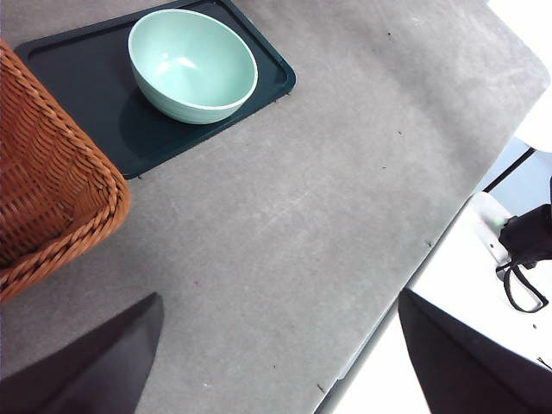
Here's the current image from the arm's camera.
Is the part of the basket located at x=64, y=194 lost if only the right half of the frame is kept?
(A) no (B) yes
(B)

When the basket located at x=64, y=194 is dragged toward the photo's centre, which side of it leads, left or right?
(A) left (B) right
(B)

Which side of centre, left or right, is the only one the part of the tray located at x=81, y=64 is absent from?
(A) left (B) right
(B)

